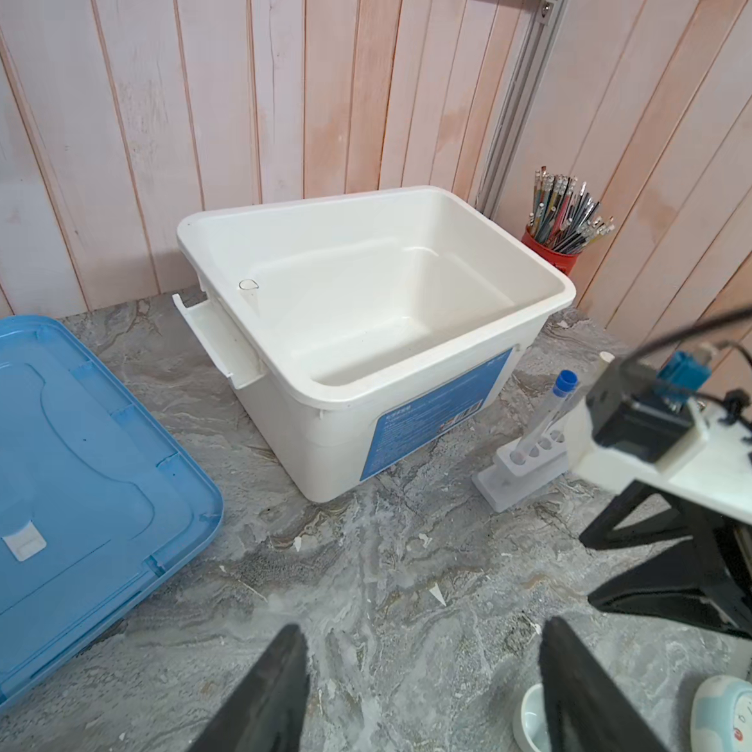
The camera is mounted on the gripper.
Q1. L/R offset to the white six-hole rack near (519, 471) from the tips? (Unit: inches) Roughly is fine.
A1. right by 4 inches

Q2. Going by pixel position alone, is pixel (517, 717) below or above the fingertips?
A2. below

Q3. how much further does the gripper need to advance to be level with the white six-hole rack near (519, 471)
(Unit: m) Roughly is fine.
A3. approx. 0.30 meters

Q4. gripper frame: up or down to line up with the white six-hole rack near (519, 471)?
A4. down

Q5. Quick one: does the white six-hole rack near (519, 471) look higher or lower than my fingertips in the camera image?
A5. higher

